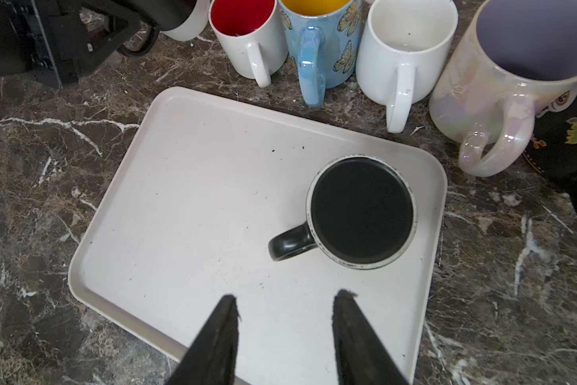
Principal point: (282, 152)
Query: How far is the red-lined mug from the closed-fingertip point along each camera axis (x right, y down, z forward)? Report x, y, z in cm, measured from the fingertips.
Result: [-3.8, -16.8, 20.7]
